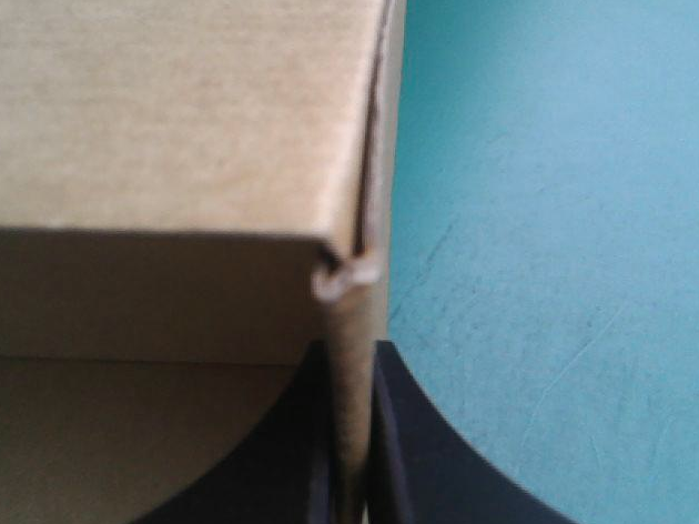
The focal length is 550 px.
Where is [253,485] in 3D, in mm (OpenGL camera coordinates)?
(-12, -27, -69)

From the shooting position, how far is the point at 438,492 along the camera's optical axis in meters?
0.068

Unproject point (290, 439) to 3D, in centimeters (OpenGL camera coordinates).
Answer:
(-0.9, -2.6, -8.1)

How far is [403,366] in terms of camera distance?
107 millimetres

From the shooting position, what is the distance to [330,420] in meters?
0.089

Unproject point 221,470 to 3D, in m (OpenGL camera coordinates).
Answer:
(-0.017, -0.027, -0.073)

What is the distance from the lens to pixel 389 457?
78 mm

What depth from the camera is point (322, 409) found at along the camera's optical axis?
0.298 ft

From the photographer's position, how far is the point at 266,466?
7.4cm

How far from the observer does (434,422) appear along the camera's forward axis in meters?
0.088

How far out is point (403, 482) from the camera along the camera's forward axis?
0.231 feet

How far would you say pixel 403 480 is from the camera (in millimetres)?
71
